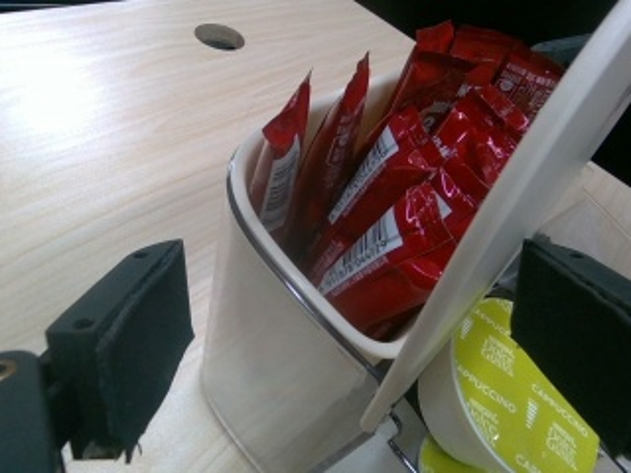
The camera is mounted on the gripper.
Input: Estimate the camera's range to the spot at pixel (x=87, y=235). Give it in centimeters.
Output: 24.3cm
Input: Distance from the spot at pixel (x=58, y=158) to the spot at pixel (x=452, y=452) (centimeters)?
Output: 27.6cm
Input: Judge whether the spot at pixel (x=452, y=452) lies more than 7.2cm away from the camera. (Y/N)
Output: Y
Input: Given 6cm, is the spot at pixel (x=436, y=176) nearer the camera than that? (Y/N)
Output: N
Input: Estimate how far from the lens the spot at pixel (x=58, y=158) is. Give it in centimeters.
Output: 27.1cm
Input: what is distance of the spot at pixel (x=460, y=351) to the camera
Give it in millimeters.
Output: 122mm
